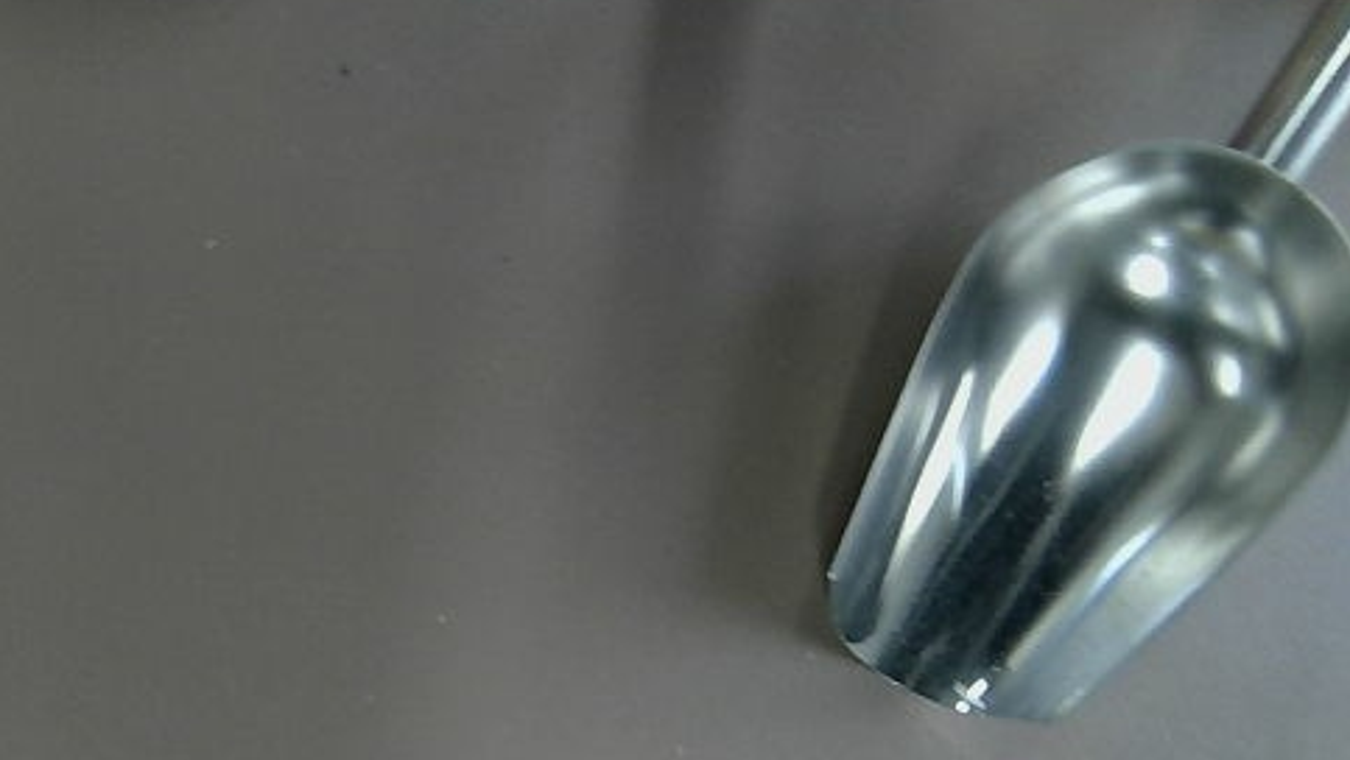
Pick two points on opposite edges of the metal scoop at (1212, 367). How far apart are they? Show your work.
Real size ~ 9.4 cm
Endpoints: (1035, 191), (1310, 465)
Apparent size = sqrt((1310 - 1035)**2 + (465 - 191)**2) = 388 px
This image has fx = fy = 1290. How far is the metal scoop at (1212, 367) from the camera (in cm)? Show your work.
Distance from the camera = focal length * real size / apparent size = 1290 * 9.4 / 388 = 31.3 cm
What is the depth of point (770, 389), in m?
0.343
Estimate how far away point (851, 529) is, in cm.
32.1
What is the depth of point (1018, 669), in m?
0.327
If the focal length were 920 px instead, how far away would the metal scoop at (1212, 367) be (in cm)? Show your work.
Distance from the camera = focal length * real size / apparent size = 920 * 9.4 / 388 = 22.3 cm
